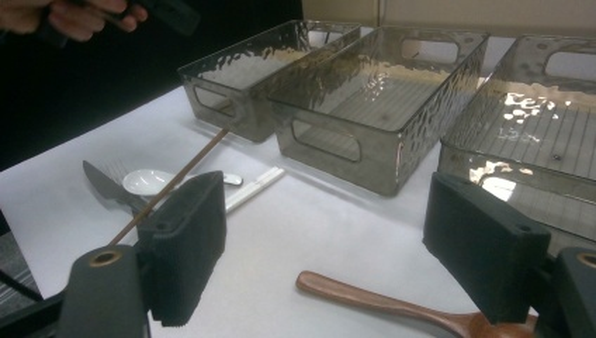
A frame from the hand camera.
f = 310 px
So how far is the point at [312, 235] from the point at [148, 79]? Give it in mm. 522
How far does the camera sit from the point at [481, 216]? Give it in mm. 73
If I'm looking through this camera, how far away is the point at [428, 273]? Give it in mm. 231
